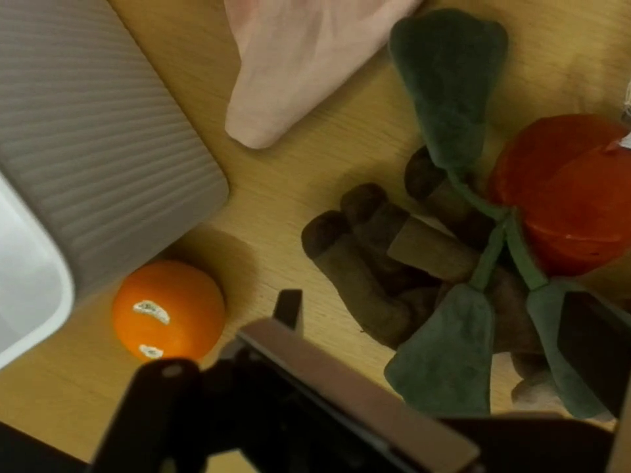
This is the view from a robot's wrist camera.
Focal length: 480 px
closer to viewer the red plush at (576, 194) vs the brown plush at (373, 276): The red plush
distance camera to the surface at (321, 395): 8.8 centimeters
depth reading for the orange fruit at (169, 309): 31.7 centimeters
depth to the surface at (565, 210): 21.0 centimeters
